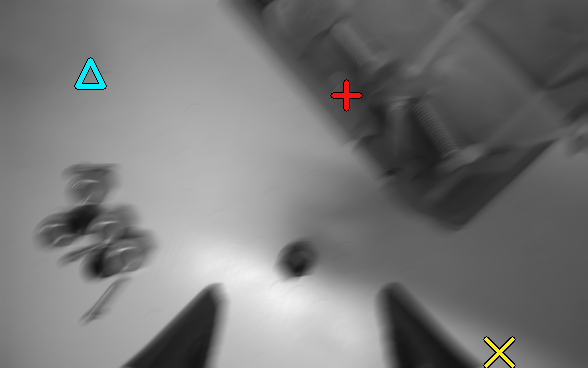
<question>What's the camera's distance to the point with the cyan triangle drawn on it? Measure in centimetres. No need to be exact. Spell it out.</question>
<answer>Nineteen centimetres.</answer>
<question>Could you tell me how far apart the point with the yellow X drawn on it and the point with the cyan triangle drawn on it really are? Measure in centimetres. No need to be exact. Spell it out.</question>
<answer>Thirty-nine centimetres.</answer>
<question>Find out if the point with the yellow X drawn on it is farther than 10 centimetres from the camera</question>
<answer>Yes.</answer>
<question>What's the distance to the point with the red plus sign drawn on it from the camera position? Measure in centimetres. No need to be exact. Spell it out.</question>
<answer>Fourteen centimetres.</answer>
